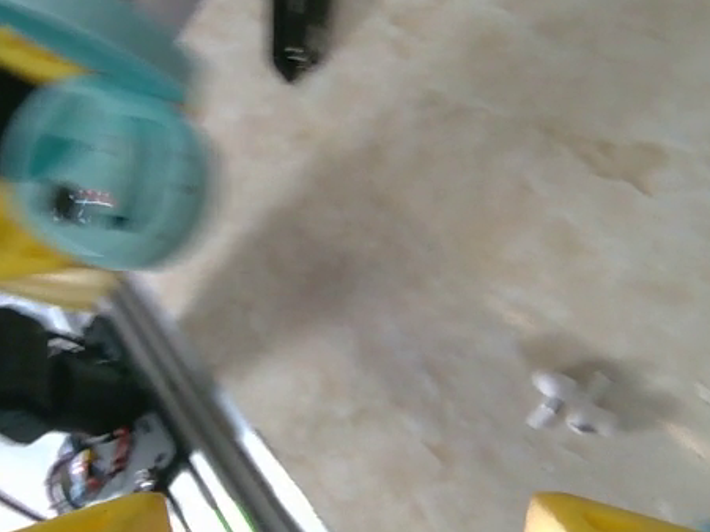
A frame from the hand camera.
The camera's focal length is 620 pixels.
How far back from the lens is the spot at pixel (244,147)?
55.0 centimeters
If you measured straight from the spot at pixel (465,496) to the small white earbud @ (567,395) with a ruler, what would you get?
7.9 centimeters
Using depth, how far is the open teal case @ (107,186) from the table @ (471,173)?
29.8 centimeters
